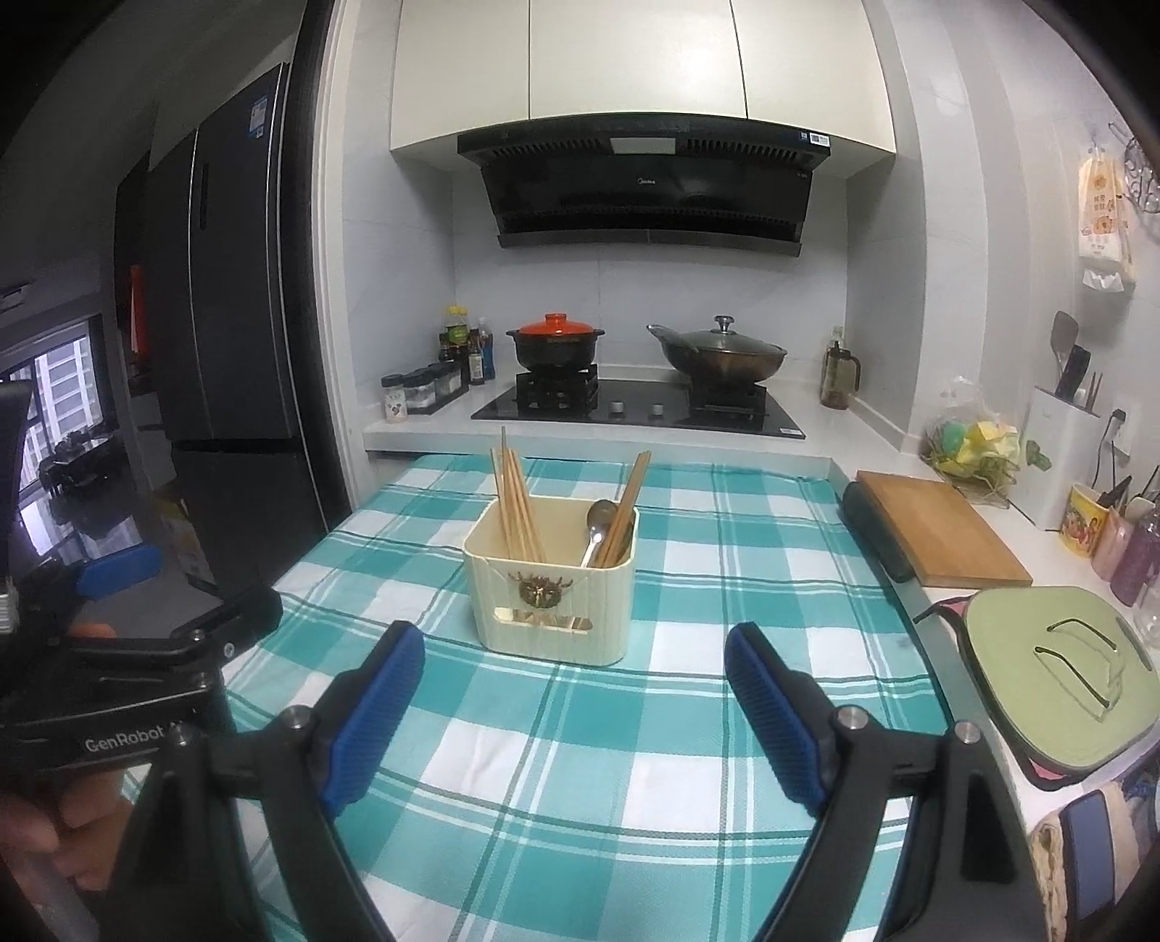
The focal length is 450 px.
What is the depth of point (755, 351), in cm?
89.6
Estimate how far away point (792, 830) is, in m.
0.244
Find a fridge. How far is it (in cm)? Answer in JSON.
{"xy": [215, 312], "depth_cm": 83.4}
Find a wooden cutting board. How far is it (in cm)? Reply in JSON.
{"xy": [944, 538], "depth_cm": 45.1}
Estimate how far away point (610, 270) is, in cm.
121.5
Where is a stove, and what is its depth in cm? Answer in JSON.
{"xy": [541, 397], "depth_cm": 106.8}
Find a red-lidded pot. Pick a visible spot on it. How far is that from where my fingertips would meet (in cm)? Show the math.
Where the fingertips would meet: pixel (575, 623), depth ≈ 12.9 cm
Red-lidded pot: pixel (557, 341), depth ≈ 101.6 cm
Ahead = object depth - fingertip depth = 101.6 - 12.9 = 88.7 cm
Right of the fingertips ≈ -3.5 cm
Down from the fingertips ≈ -41.6 cm
Straight-line distance = √(ahead² + right² + down²) = √(88.7² + (-3.5)² + (-41.6)²) = 98.0 cm
